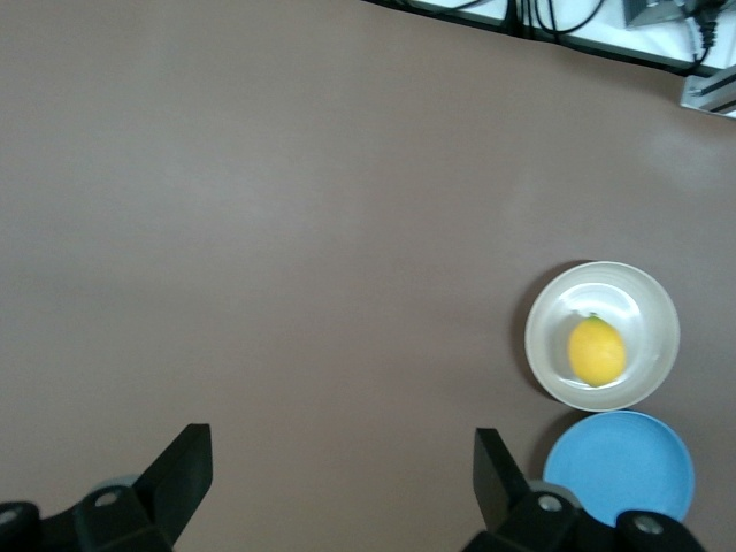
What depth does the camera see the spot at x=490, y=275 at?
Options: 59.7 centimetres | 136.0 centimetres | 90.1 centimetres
59.7 centimetres

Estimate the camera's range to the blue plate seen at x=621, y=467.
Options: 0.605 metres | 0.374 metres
0.605 metres

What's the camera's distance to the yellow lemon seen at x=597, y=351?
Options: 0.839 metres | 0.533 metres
0.533 metres

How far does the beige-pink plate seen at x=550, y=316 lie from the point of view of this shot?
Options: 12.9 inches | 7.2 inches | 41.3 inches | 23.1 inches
23.1 inches

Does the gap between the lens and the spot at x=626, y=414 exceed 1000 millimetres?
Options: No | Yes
No

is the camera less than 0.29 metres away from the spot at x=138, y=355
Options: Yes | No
No

